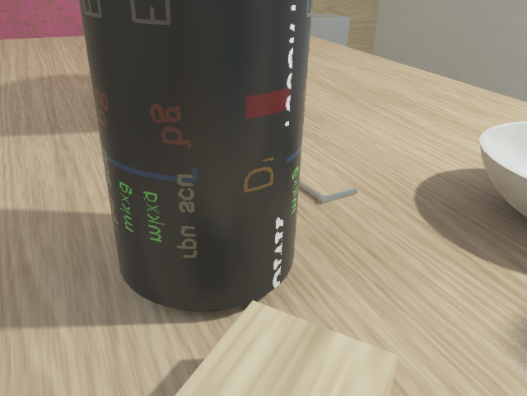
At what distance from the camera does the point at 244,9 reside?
0.127 m

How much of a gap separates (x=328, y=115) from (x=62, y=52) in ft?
1.337

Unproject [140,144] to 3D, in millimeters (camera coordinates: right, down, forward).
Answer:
(-40, -17, 146)

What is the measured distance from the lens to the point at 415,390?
0.153m

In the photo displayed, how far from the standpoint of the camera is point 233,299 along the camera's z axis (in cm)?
17.6

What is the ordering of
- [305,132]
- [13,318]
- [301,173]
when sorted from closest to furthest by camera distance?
[13,318] < [301,173] < [305,132]

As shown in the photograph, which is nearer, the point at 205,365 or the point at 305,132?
the point at 205,365

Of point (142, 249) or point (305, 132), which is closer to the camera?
point (142, 249)

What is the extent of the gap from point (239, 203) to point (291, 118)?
35 mm

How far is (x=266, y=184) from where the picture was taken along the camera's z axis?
0.159 meters

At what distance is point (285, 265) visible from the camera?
19.0 cm

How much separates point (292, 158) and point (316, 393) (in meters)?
0.081

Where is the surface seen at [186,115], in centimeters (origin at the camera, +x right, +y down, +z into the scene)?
(-2.3, -2.5, 13.8)

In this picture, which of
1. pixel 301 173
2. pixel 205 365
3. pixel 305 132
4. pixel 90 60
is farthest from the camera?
pixel 305 132

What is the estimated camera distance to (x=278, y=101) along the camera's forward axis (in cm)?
14.8

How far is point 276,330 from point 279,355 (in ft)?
0.033

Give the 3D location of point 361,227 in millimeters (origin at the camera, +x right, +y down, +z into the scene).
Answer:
(52, 16, 243)

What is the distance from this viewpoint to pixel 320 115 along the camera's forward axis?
40.7 centimetres

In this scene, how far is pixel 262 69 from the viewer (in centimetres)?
13.8

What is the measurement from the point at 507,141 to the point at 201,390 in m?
0.254

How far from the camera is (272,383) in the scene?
123mm

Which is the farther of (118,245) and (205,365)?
(118,245)

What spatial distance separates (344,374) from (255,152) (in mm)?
73
